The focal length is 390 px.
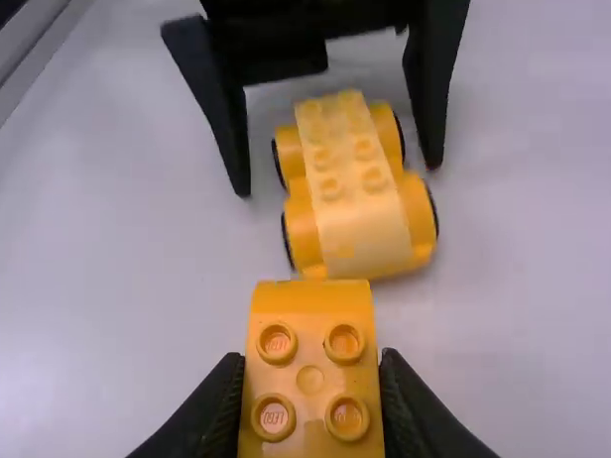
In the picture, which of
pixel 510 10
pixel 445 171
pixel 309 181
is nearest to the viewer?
pixel 309 181

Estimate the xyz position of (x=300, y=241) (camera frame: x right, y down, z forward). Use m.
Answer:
(-0.002, 0.005, 0.146)

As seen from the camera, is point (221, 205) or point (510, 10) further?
point (510, 10)

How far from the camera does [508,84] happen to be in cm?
21.8

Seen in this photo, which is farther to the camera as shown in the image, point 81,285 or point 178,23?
point 81,285

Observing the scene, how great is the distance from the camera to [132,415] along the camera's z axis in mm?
150

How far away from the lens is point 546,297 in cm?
14.6

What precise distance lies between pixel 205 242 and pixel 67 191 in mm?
111

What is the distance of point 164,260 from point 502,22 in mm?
258

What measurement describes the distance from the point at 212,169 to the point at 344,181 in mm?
105

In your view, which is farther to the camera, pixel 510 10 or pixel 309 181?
pixel 510 10

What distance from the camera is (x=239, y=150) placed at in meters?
0.176

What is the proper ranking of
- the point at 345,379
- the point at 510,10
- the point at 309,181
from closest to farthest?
the point at 345,379 → the point at 309,181 → the point at 510,10

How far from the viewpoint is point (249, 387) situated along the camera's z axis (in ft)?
0.290

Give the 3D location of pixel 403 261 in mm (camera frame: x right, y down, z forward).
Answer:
(36, 12, 145)

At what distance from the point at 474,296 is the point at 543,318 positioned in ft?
0.080

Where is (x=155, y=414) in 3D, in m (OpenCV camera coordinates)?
(-0.058, 0.072, 0.149)

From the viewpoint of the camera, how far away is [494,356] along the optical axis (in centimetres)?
13.8

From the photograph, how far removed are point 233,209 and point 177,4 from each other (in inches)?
10.91

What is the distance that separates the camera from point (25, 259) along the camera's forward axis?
211mm

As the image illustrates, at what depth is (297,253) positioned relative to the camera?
0.147 m

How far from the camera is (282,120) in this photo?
0.238 metres

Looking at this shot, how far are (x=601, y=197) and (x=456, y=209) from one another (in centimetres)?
6.0
